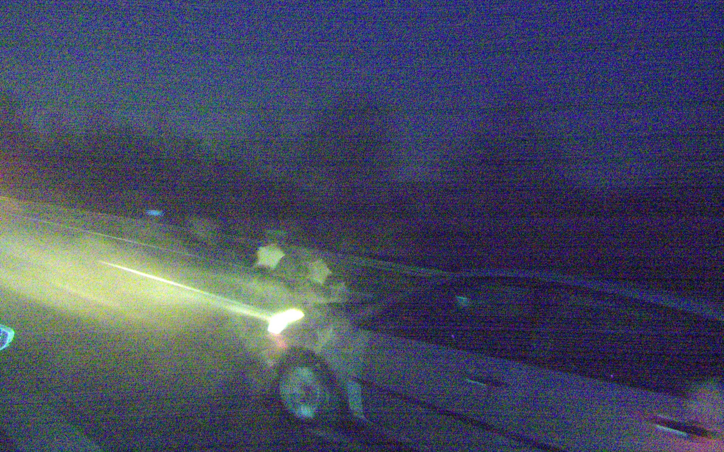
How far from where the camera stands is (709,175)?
1244cm

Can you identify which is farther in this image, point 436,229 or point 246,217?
point 246,217

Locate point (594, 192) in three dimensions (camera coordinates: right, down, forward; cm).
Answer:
(1167, -213, 1878)

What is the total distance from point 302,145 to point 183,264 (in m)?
15.1

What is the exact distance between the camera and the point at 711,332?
72.1 inches

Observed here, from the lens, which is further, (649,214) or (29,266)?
(649,214)

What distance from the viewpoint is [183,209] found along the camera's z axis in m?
27.7

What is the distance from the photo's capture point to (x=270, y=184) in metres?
25.6

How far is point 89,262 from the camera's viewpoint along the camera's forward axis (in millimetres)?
9027

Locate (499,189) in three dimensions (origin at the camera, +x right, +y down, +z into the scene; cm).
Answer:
(592, -195, 1619)

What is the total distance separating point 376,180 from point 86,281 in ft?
61.7

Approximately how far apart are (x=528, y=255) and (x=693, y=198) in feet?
22.8

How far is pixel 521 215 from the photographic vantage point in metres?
18.1

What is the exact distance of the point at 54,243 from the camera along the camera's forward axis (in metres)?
12.3

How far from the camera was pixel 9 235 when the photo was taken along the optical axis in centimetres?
1279

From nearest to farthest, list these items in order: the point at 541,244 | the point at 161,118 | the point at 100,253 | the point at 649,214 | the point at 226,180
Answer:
the point at 100,253
the point at 649,214
the point at 541,244
the point at 226,180
the point at 161,118

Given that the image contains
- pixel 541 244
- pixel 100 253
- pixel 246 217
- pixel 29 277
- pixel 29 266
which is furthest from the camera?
pixel 246 217

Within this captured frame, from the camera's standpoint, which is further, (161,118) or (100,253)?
(161,118)

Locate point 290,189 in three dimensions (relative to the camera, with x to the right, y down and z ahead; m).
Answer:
(-4.80, -2.92, 24.27)

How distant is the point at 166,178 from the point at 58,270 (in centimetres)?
2540

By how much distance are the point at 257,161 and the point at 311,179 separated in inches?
315

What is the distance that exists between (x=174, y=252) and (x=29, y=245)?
4251mm

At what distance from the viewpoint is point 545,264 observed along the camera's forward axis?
1699 centimetres
